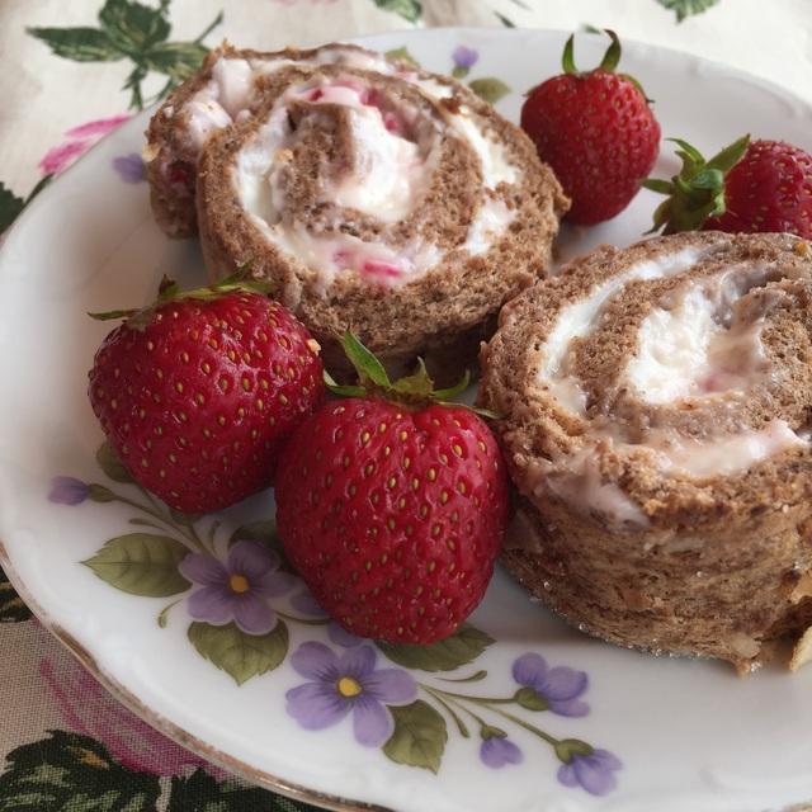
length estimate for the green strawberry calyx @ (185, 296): 0.028 metres
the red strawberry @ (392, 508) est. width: 0.033 metres
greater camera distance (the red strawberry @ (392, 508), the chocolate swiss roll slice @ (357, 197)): the chocolate swiss roll slice
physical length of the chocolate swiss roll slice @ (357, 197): 0.074 metres
